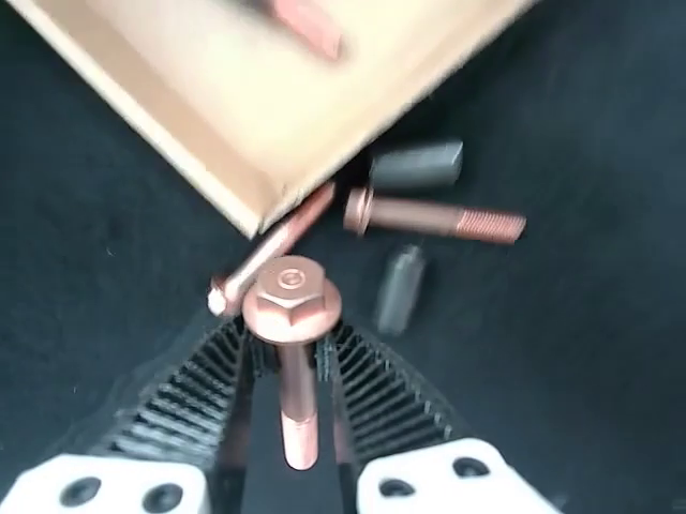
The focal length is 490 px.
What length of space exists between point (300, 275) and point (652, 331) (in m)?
0.179

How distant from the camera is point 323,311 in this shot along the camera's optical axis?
0.113 m

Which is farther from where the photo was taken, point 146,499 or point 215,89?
point 215,89

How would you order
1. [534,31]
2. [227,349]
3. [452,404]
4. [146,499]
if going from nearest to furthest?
[146,499]
[227,349]
[534,31]
[452,404]

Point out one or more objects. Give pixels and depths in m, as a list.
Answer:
- copper bolt [293,305]: 0.111 m

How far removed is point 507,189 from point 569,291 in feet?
0.180

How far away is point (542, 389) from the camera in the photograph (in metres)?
0.227

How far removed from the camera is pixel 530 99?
18.2 cm

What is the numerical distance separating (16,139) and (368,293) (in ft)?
0.523

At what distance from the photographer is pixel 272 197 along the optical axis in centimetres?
19.0

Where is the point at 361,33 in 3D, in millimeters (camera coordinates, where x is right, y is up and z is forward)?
(10, 77, 174)

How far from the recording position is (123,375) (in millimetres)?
235

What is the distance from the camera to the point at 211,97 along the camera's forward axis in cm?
18.4

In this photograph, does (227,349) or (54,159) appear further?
(54,159)

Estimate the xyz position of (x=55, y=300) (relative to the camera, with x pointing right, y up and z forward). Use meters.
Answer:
(-0.127, -0.023, 0.224)

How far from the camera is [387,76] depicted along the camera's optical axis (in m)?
0.178

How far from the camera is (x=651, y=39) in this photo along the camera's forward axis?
6.81 inches

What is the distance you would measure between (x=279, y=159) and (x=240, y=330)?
0.297 ft
